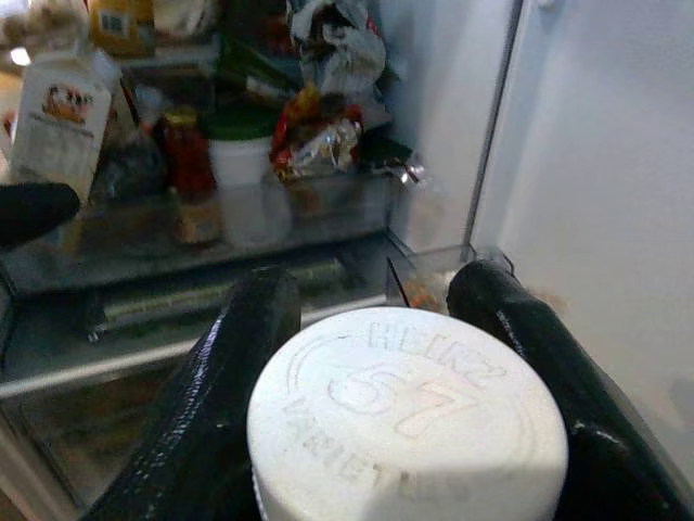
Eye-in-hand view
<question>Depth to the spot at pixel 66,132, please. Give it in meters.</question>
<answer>Depth: 0.426 m.</answer>
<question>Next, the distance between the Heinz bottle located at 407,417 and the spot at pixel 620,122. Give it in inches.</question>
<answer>Roughly 12.8 in.</answer>
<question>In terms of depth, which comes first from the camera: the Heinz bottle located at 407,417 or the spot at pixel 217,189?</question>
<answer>The Heinz bottle located at 407,417 is in front.</answer>
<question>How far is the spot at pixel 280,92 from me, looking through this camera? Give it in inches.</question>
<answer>I'd say 20.9 in.</answer>
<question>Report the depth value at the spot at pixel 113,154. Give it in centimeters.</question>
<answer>It's roughly 46.3 cm from the lens.</answer>
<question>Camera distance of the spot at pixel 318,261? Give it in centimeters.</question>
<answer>I'd estimate 61.0 cm.</answer>
